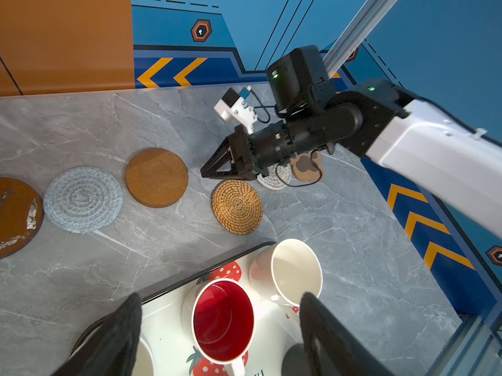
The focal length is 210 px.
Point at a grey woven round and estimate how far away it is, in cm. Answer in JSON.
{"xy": [83, 195], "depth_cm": 33.6}
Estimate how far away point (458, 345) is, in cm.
46.3
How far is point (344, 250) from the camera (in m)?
0.47
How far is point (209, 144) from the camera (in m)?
0.46
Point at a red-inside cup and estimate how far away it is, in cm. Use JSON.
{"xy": [224, 316], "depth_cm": 32.5}
